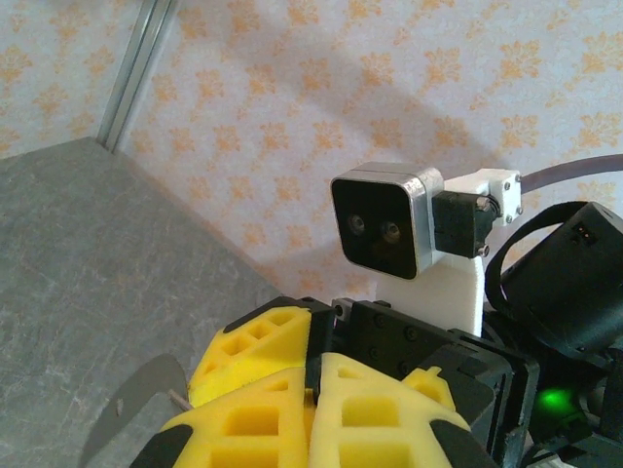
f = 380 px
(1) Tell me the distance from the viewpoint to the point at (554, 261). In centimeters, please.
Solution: ~18.8 centimeters
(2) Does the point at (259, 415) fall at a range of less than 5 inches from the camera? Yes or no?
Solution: yes
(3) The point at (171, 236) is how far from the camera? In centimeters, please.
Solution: ~67.0 centimeters
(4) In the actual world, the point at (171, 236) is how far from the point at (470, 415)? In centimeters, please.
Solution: ~63.3 centimeters
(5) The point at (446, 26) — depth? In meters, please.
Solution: ~0.510 meters
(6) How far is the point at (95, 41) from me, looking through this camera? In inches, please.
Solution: ~22.6 inches
